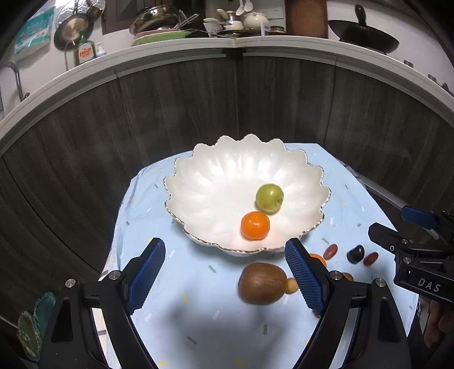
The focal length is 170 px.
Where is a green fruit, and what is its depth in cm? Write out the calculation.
Location: (270, 195)
Edge pixels: (256, 192), (281, 203)
Size in pixels = sqrt((281 - 256)**2 + (203 - 192)**2) = 27 px
True size ~ 4.8 cm
Depth = focal length * true size / size in pixels = 170 * 4.8 / 27 = 30.2 cm
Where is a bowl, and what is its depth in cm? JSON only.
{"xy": [213, 186], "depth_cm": 36.1}
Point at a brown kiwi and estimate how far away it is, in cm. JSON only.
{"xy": [262, 283], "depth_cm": 17.7}
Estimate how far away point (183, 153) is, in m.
0.482
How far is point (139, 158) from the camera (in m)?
0.487
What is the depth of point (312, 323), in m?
0.161
